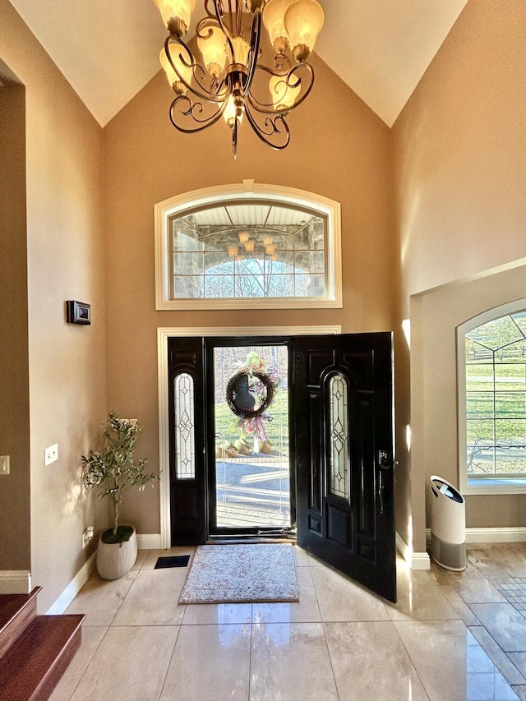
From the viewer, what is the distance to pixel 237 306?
314cm

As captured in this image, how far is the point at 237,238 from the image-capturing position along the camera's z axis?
3.30 metres

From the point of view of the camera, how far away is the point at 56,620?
2.12 metres

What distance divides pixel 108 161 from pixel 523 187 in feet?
10.6

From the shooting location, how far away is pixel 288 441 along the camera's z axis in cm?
331

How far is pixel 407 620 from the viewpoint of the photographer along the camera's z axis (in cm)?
229

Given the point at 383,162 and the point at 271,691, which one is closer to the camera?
the point at 271,691

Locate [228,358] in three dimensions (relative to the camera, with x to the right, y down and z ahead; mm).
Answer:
(-332, 80, 3277)

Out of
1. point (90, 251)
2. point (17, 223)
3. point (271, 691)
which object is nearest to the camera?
point (271, 691)

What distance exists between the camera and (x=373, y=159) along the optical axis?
316 centimetres

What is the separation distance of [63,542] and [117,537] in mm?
458

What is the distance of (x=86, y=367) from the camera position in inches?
111

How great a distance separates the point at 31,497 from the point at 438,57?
405cm

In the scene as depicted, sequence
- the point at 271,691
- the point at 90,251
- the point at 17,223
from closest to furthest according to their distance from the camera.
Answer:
the point at 271,691 < the point at 17,223 < the point at 90,251

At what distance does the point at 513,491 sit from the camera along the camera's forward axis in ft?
10.4

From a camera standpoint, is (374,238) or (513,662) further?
(374,238)

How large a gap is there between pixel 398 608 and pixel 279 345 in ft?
7.32

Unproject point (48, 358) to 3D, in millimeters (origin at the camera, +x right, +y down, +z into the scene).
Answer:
(-1486, 57, 2324)

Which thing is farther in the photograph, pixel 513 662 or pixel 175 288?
pixel 175 288

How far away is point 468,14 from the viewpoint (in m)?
2.03

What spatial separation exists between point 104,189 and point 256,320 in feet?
6.13

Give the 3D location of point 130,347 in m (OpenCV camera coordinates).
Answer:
(-1.24, -0.03, 3.15)

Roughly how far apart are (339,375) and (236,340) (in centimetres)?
103
